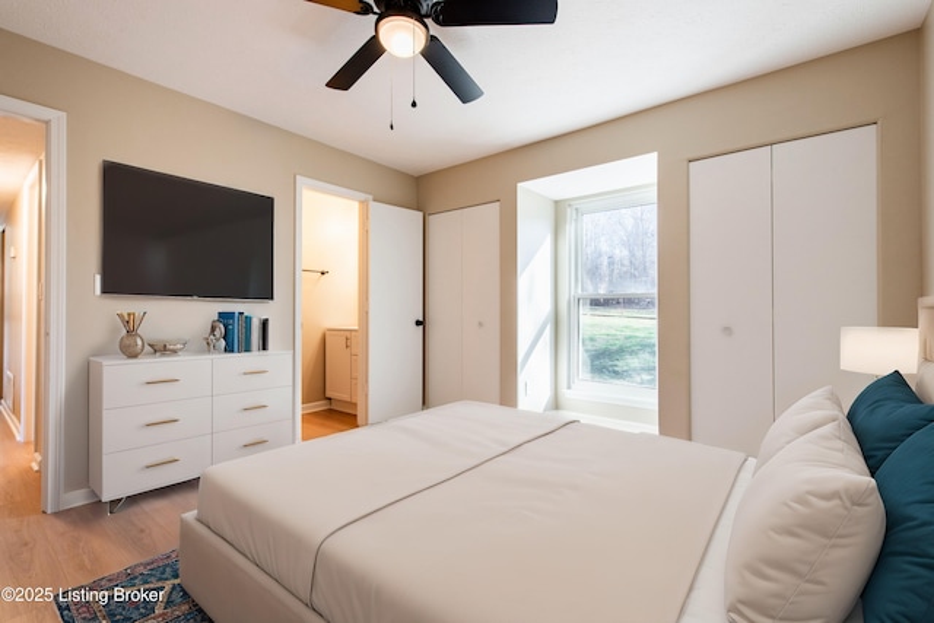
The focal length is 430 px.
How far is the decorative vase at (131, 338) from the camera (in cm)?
250.8
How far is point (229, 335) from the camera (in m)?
3.00
